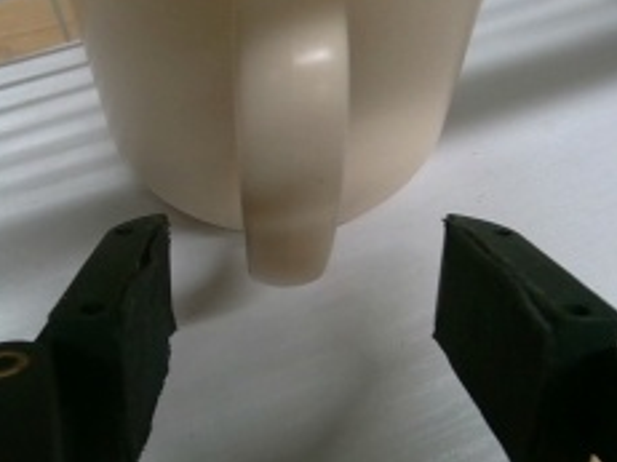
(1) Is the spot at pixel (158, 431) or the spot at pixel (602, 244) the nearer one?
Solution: spot at pixel (158, 431)
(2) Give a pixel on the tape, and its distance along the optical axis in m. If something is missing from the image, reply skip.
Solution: skip
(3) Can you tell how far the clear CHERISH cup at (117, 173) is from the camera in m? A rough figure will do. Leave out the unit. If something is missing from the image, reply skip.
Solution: skip
